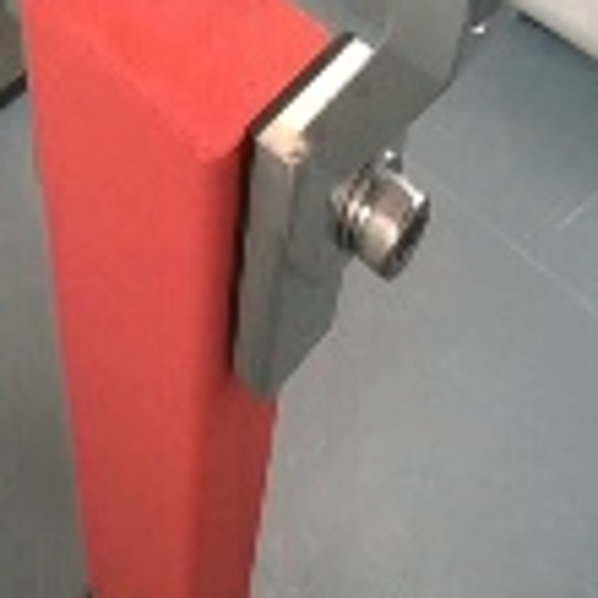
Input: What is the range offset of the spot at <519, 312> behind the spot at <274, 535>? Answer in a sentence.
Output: The distance from the camera to the spot at <519, 312> exceeds that to the spot at <274, 535> by 54 millimetres.
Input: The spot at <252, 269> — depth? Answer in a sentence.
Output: In this image, the depth of the spot at <252, 269> is roughly 121 millimetres.
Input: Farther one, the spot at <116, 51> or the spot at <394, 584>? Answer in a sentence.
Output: Seen from the camera, of the spot at <116, 51> and the spot at <394, 584> the further one is the spot at <394, 584>.
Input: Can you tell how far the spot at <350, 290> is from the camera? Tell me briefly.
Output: The depth of the spot at <350, 290> is 300 millimetres.
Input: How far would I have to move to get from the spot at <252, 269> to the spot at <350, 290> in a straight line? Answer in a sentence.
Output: The straight-line distance between the spot at <252, 269> and the spot at <350, 290> is 181 millimetres.
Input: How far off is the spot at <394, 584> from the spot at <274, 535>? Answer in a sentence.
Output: Measured in 3D, the distance from the spot at <274, 535> to the spot at <394, 584> is 35 millimetres.
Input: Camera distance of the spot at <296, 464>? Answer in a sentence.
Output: The image puts the spot at <296, 464> at a depth of 263 millimetres.
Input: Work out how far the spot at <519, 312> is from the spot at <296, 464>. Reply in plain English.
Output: Straight-line distance, the spot at <519, 312> to the spot at <296, 464>: 91 millimetres.
